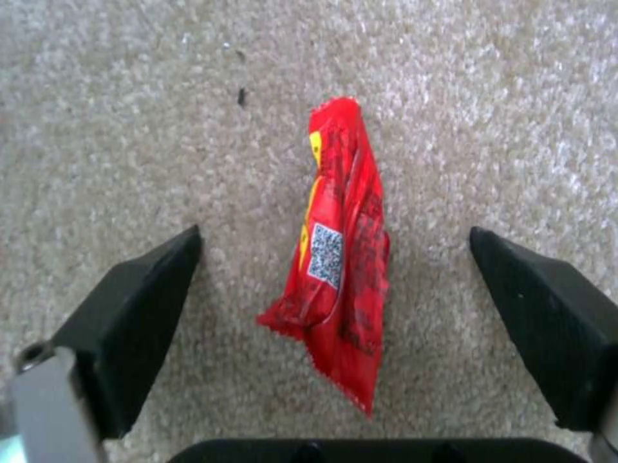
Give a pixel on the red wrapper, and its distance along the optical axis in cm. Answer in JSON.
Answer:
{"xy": [340, 258], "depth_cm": 10.1}

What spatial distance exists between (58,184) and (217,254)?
0.206ft

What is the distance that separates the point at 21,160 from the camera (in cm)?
11.6

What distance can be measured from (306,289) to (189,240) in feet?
0.142

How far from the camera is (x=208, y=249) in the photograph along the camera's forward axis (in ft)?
0.390

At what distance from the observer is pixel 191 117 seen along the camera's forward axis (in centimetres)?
12.1

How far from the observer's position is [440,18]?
129mm

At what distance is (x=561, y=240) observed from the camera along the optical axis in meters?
0.125

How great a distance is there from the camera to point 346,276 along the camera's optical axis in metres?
0.106

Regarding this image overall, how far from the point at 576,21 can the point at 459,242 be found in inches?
3.49

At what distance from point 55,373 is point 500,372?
0.460 ft

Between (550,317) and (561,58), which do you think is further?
(561,58)

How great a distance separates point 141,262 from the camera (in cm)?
9.3

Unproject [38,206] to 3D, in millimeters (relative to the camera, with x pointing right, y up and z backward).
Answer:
(-103, 7, -116)

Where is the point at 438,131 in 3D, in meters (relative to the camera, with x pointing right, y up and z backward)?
(0.051, 0.030, -0.126)

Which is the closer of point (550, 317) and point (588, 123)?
point (550, 317)

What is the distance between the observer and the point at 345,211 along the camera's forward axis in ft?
0.339
